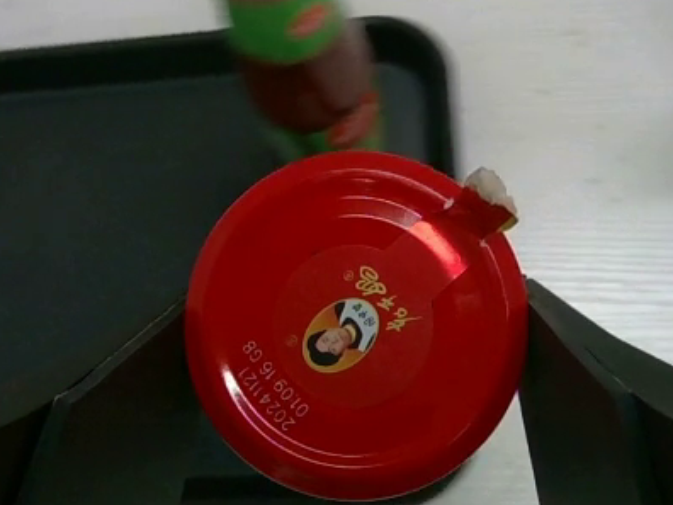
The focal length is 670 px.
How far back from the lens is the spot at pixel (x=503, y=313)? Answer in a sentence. From the lens, the spot at pixel (x=503, y=313) is about 12 centimeters away.
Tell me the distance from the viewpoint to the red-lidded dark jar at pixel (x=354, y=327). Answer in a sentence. The distance between the lens and the red-lidded dark jar at pixel (x=354, y=327) is 12 centimeters.
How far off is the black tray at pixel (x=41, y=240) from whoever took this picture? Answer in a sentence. In this image, the depth of the black tray at pixel (x=41, y=240) is roughly 37 centimeters.
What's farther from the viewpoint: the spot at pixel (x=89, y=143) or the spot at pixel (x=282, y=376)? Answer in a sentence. Measured from the camera, the farther of the spot at pixel (x=89, y=143) and the spot at pixel (x=282, y=376) is the spot at pixel (x=89, y=143).
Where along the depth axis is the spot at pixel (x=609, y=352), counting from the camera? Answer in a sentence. The spot at pixel (x=609, y=352) sits 10 centimeters from the camera.
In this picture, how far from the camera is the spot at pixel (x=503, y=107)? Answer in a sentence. By my estimate, the spot at pixel (x=503, y=107) is 35 centimeters from the camera.
